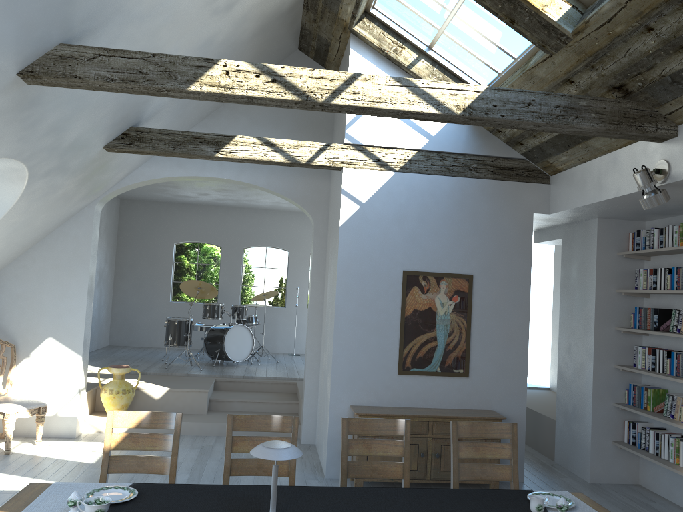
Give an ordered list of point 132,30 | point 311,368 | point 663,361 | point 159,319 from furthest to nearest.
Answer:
1. point 159,319
2. point 311,368
3. point 663,361
4. point 132,30

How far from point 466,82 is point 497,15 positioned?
1648mm

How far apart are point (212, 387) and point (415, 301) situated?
12.0 ft

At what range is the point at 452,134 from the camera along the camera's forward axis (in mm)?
6149

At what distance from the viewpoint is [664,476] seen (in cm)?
581

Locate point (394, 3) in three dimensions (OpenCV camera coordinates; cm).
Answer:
(51, -243, 569)

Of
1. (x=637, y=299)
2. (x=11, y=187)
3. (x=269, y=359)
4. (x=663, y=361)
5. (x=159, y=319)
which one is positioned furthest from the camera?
(x=159, y=319)

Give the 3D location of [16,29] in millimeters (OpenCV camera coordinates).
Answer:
(-1873, -1305, 3408)

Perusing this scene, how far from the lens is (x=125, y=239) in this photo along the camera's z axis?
11918 mm

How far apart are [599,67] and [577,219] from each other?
249cm

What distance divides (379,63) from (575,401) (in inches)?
166

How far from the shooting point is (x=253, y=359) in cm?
1079

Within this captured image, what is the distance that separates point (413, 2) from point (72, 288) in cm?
484

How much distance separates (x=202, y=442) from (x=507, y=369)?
3.55 metres

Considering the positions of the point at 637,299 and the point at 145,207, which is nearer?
the point at 637,299

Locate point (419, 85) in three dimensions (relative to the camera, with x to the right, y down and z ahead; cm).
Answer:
(54, -118, 408)

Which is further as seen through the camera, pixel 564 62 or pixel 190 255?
pixel 190 255

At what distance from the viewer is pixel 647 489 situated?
6022 mm

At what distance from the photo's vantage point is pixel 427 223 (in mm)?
6065

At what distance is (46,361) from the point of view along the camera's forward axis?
6.75m

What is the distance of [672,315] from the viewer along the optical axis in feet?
18.2

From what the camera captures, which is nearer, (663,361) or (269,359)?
(663,361)

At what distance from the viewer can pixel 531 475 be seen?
6.30m
